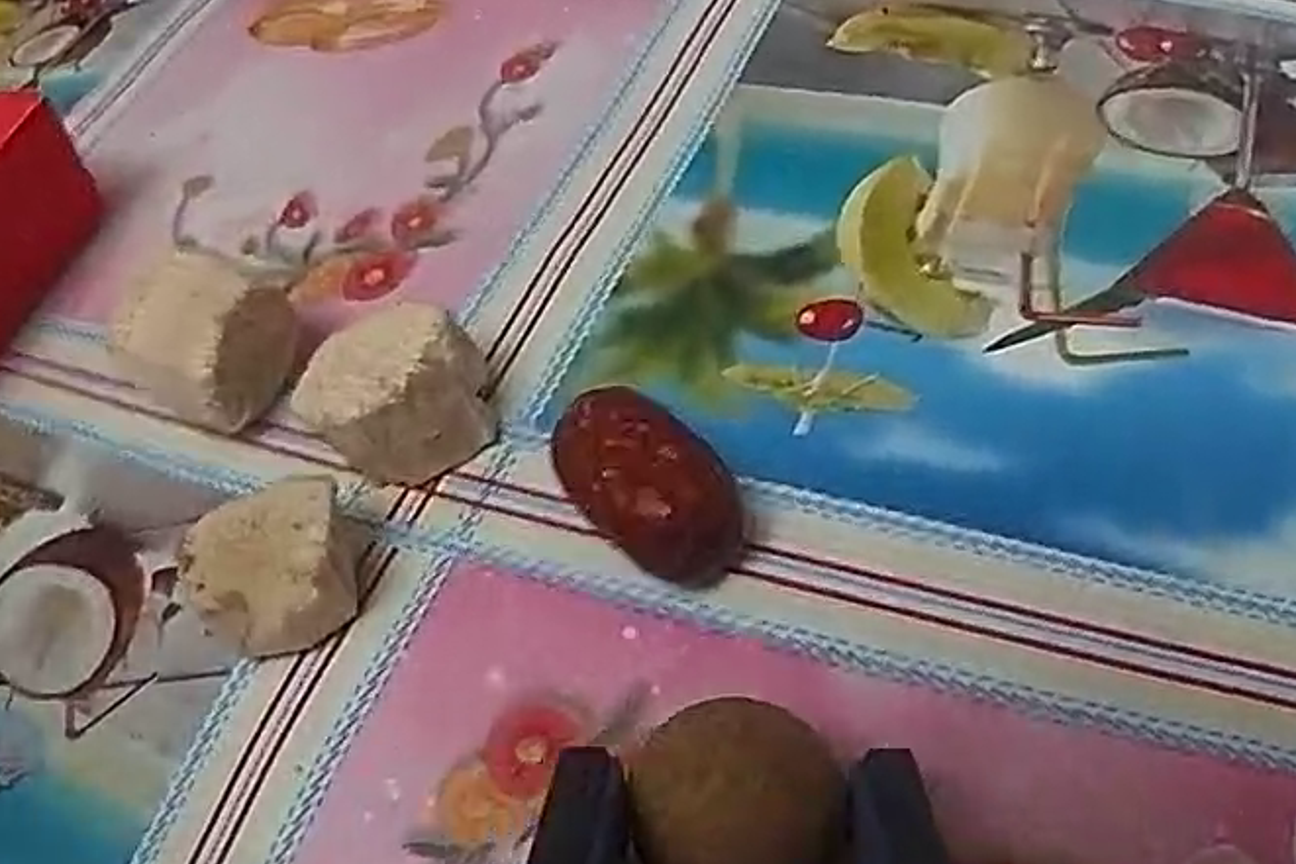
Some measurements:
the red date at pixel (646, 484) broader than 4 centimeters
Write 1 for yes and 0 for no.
0
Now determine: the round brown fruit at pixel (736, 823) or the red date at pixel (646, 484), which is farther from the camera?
The red date
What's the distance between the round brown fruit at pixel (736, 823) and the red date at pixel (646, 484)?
5 centimeters
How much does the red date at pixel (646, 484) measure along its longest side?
3 centimeters
